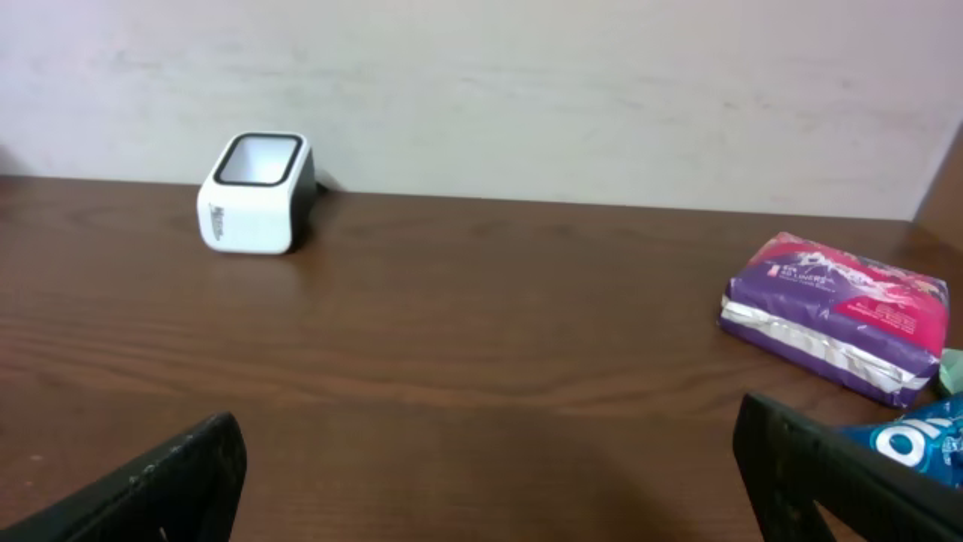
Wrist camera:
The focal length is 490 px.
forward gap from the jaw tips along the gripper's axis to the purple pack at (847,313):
22.4 cm
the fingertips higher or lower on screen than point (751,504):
Higher
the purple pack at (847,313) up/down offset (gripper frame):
Down by 9.7 cm
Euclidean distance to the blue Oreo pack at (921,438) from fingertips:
30.7 cm
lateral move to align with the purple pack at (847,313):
Right by 25.7 cm
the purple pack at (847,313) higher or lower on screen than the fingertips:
Higher
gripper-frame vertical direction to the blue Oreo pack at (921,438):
Down
